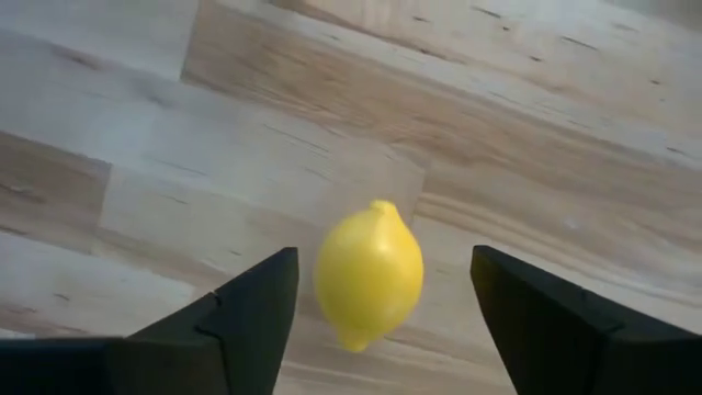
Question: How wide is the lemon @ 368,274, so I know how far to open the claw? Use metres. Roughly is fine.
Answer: Probably around 0.05 m.

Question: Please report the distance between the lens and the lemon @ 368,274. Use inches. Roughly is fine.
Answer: Maybe 5 in.

